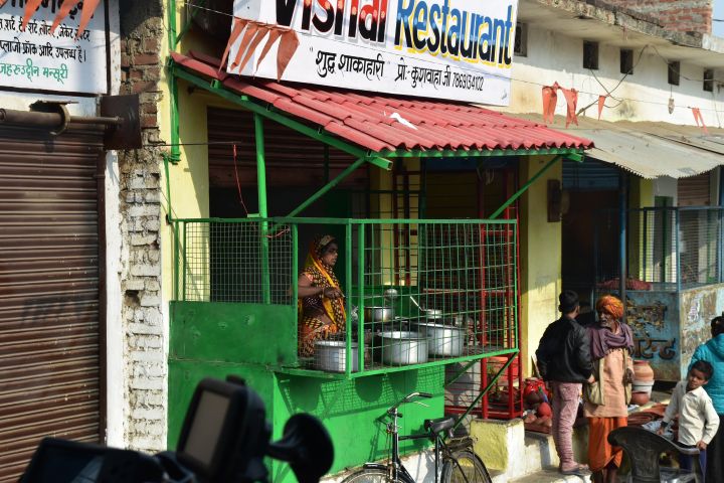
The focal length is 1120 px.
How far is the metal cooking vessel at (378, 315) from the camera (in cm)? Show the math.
Edges: (364, 314), (393, 314)
Actual size ≈ 22.7 cm
Size in pixels = 393 - 364 = 29 px
Distance = focal length * actual size / size in pixels = 1120 * 22.7 / 29 = 876.7 cm
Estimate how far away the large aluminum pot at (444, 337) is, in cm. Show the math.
Edges: (418, 330), (464, 330)
Actual size ≈ 32.9 cm
Size in pixels = 464 - 418 = 46 px
Distance = focal length * actual size / size in pixels = 1120 * 32.9 / 46 = 801.0 cm
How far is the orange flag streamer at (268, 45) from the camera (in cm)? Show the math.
Edges: (272, 28), (258, 67)
Actual size ≈ 27.4 cm
Size in pixels = sqrt((272 - 258)^2 + (67 - 28)^2) = 41 px
Distance = focal length * actual size / size in pixels = 1120 * 27.4 / 41 = 748.5 cm
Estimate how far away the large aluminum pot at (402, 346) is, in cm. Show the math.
Edges: (380, 348), (428, 348)
Actual size ≈ 32.3 cm
Size in pixels = 428 - 380 = 48 px
Distance = focal length * actual size / size in pixels = 1120 * 32.3 / 48 = 753.7 cm
